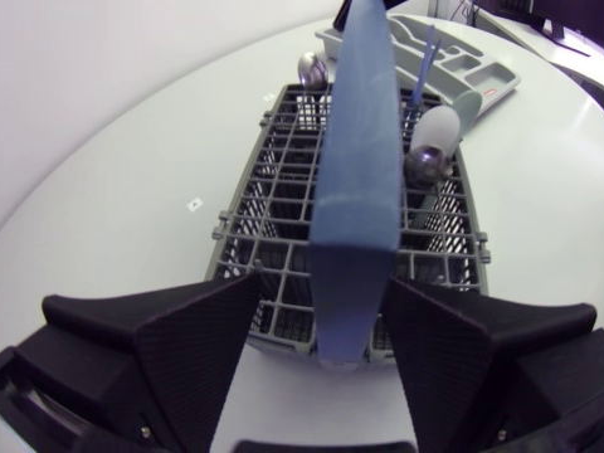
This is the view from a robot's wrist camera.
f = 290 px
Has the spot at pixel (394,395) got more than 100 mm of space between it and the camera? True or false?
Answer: True.
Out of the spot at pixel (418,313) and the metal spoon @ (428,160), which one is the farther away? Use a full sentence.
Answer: For the spot at pixel (418,313) versus the metal spoon @ (428,160), the deeper object is the metal spoon @ (428,160).
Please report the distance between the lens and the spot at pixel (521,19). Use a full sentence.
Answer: Relative to the camera, the spot at pixel (521,19) sits at a depth of 774 mm.
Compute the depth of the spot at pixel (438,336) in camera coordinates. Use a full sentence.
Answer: The estimated depth of the spot at pixel (438,336) from the camera is 60 mm.
